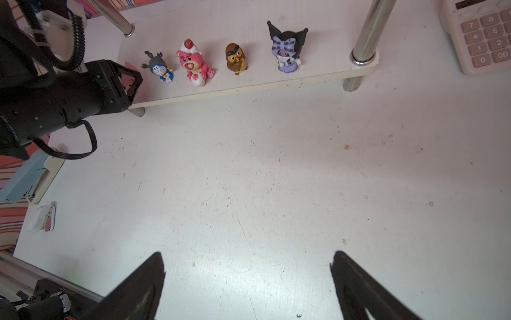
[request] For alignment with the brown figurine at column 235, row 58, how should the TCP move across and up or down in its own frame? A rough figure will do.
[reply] For a straight-on approach to the brown figurine at column 235, row 58, shift the end effector 2 centimeters to the left and 9 centimeters up.
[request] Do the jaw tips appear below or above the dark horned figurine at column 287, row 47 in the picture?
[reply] In the picture, the jaw tips are below the dark horned figurine at column 287, row 47.
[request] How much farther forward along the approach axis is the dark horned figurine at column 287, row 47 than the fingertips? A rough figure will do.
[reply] Measured along the approach axis, the fingertips are short of the dark horned figurine at column 287, row 47 by 20 centimeters.
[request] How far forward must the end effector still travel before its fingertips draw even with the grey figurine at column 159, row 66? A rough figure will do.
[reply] The grey figurine at column 159, row 66 lies ahead of the gripper tips, along the gripper axis, by 29 centimeters.
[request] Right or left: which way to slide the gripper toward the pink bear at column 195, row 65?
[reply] To line up with the pink bear at column 195, row 65, the gripper must shift left.
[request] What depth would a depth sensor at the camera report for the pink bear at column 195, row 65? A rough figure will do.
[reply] The camera's distance to the pink bear at column 195, row 65 comes out to 29 centimeters.
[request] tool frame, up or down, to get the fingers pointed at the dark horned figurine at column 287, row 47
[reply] For pointing at the dark horned figurine at column 287, row 47, the required vertical shift in the gripper frame is up.
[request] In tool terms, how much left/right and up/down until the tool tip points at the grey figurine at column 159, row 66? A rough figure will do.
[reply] The in-plane displacement between the gripper axis and the grey figurine at column 159, row 66 amounts to 16 centimeters to the left and 8 centimeters up.
